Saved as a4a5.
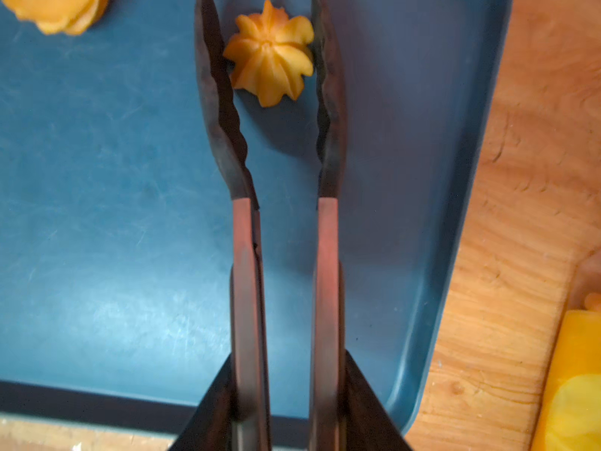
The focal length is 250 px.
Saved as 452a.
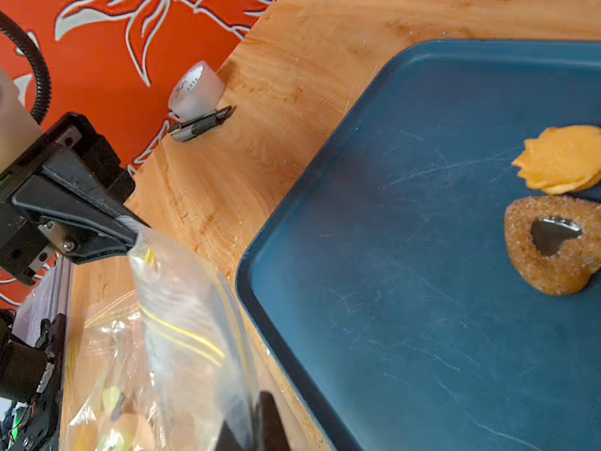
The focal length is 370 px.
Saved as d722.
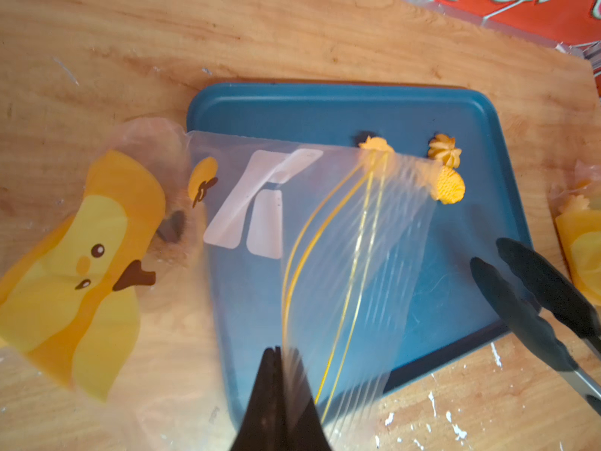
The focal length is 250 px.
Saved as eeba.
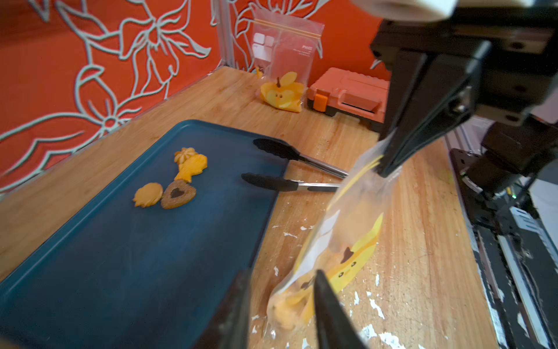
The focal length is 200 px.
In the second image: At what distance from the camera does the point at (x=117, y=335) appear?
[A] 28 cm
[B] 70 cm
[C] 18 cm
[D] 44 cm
D

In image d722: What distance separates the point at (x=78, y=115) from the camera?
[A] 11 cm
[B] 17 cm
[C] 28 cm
B

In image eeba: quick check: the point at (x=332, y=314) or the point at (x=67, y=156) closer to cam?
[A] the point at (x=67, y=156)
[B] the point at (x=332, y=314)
B

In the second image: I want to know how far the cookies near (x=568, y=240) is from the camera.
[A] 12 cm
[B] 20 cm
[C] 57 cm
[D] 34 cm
B

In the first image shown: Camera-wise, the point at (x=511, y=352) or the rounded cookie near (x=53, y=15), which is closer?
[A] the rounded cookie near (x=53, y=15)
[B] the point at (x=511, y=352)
A

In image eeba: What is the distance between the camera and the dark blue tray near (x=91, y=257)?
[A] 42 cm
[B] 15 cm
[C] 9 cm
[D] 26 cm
D

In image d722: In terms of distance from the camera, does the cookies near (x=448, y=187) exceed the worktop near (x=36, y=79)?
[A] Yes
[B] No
A

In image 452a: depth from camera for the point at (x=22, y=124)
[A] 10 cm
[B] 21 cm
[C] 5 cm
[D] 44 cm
B

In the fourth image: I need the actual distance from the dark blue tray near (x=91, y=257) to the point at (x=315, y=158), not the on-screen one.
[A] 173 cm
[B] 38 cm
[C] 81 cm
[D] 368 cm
B

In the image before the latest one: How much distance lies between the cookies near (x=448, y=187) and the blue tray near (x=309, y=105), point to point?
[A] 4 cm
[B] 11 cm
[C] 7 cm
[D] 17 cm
D

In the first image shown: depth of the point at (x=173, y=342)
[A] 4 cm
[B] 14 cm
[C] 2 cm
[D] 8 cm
B

